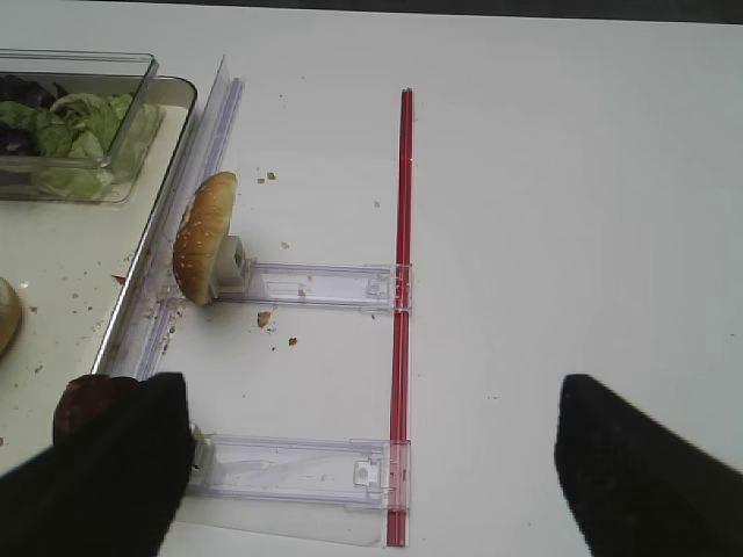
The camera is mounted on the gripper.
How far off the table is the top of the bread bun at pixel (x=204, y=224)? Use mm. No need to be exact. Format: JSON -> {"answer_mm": 86}
